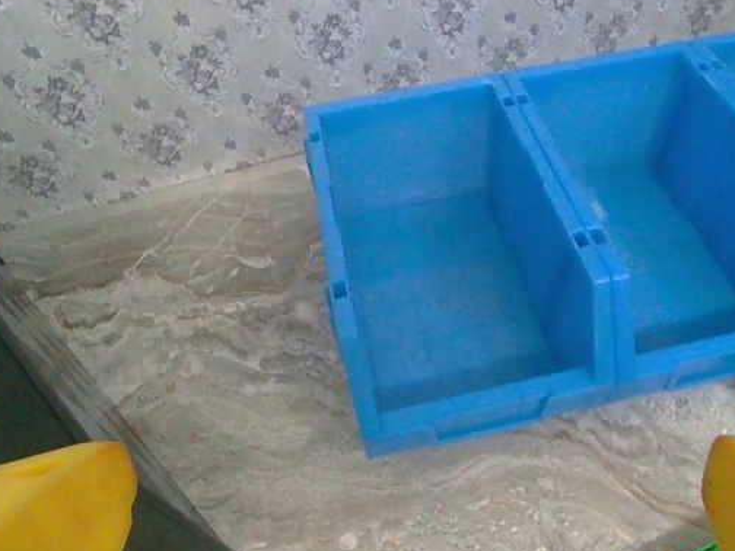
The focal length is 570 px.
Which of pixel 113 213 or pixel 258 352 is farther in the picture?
pixel 113 213

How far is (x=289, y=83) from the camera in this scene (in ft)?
1.733

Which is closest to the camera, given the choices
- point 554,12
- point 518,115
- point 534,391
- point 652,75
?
point 534,391

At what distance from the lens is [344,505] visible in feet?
1.186

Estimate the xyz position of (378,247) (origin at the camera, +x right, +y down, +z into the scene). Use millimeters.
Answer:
(10, -24, 478)

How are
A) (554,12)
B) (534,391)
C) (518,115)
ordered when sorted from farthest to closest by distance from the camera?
(554,12) > (518,115) > (534,391)

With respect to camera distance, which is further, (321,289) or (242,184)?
(242,184)

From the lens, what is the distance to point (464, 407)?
329mm

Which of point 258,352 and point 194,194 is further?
point 194,194

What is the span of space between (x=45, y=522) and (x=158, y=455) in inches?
13.62

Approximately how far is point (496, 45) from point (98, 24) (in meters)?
0.352

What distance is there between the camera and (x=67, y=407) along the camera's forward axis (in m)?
0.231

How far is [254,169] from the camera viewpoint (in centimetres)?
56.1

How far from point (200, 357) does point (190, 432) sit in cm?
5.8

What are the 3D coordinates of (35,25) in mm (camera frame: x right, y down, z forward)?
(-250, -189, 440)

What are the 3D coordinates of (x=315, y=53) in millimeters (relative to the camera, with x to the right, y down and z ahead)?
(-46, -200, 511)

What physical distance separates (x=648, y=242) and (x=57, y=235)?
20.38 inches

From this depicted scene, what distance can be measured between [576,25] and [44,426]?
0.561m

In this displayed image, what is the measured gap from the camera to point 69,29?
1.469ft

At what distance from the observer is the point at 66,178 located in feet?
1.790

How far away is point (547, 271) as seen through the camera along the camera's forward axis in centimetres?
37.6

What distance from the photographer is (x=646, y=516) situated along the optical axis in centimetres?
33.3

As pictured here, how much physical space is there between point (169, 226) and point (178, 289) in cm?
7.5
